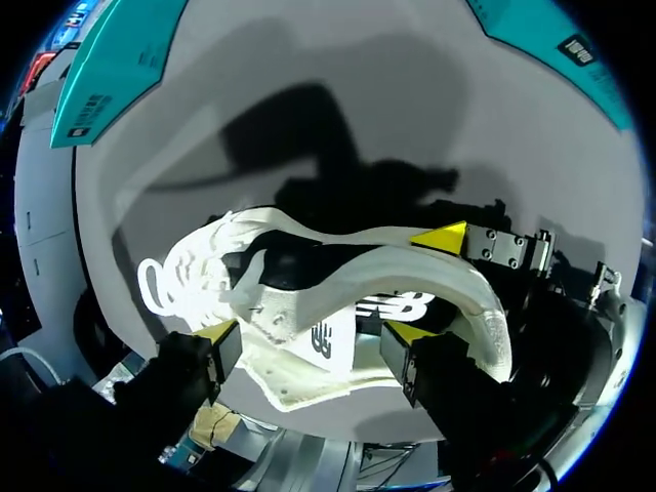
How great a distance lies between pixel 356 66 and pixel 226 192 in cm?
17.0

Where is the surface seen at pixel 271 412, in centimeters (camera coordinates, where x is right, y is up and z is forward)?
(-8.8, -29.8, 29.5)

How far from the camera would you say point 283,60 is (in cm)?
14.7

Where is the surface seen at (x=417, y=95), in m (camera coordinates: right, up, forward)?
(0.079, 0.122, 0.133)

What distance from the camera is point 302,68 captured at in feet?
0.481

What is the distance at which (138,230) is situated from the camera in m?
0.254

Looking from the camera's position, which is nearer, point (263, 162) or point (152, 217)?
point (263, 162)

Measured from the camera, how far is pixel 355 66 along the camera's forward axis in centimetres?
13.7

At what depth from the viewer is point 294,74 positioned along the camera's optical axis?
0.492 ft

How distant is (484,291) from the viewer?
9.6 cm

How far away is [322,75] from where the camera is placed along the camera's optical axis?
146 millimetres

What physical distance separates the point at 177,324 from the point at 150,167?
24.7 centimetres

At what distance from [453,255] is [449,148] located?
3.63 inches

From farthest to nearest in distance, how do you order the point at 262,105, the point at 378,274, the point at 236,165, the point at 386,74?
1. the point at 236,165
2. the point at 262,105
3. the point at 386,74
4. the point at 378,274

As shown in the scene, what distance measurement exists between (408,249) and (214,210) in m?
0.187

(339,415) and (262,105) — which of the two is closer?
(262,105)

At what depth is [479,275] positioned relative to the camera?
0.335 feet

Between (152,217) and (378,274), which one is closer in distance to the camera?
(378,274)

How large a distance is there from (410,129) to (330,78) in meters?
0.081

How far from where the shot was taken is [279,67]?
15.0cm

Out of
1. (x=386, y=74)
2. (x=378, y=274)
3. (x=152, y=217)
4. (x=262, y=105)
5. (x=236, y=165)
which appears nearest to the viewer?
(x=378, y=274)

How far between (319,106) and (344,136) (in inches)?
1.42

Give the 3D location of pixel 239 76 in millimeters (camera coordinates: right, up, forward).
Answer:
(-82, 172, 159)
